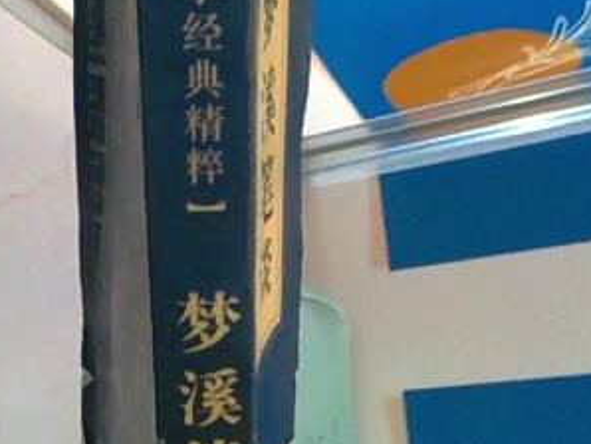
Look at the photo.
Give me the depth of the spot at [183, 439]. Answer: Roughly 6.7 cm from the viewpoint.
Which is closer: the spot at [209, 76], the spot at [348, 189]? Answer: The spot at [209, 76], by the look of it.
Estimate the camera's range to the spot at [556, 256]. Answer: Roughly 70.4 cm from the viewpoint.
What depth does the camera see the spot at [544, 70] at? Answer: Maybe 69.1 cm.
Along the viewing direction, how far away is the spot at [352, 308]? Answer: It's 75.0 cm away.
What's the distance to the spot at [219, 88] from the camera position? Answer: Close to 6.1 cm.
